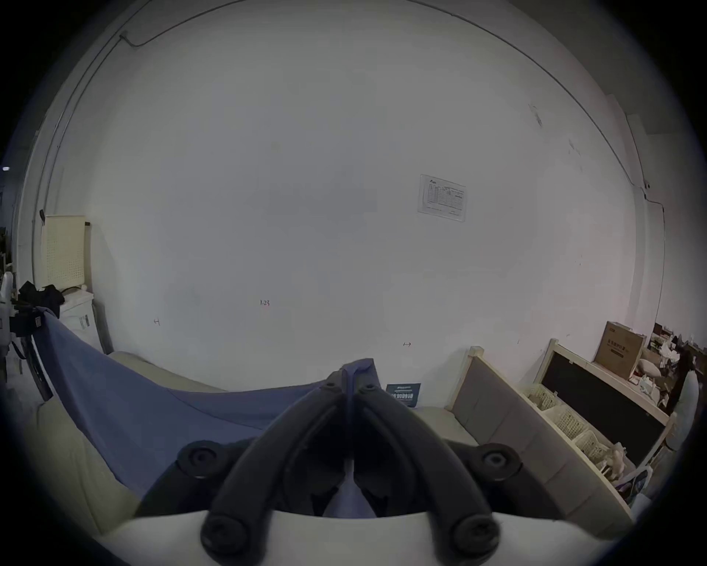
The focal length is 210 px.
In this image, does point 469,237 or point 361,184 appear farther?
point 469,237

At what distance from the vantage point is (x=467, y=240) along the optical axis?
811 mm

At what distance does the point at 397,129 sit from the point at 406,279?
0.633 meters

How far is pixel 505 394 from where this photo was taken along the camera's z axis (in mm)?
560

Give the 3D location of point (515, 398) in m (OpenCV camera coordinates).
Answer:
(0.568, 0.404, 0.512)

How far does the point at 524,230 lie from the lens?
0.830m

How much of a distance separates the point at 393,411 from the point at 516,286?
116.4 centimetres

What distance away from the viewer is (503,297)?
0.880 meters

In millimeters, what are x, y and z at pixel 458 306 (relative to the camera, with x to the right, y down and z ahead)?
(473, 102, 861)

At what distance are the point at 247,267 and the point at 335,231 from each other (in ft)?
1.220

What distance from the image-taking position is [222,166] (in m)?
0.666

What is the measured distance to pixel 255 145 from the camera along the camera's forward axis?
66.6 cm

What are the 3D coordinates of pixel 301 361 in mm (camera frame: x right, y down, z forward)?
(-223, 333, 839)

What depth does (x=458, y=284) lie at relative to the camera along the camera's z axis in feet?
2.765

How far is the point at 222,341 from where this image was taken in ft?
2.602

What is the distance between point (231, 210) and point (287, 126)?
0.410 metres

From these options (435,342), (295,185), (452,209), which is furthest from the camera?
(435,342)

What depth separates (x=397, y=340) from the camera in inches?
33.91

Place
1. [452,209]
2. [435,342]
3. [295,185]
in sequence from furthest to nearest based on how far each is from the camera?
1. [435,342]
2. [452,209]
3. [295,185]

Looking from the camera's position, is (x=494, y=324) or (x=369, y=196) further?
(x=494, y=324)

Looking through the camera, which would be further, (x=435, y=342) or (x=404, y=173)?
(x=435, y=342)

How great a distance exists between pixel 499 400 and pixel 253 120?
1.482m

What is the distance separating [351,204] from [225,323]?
715 millimetres
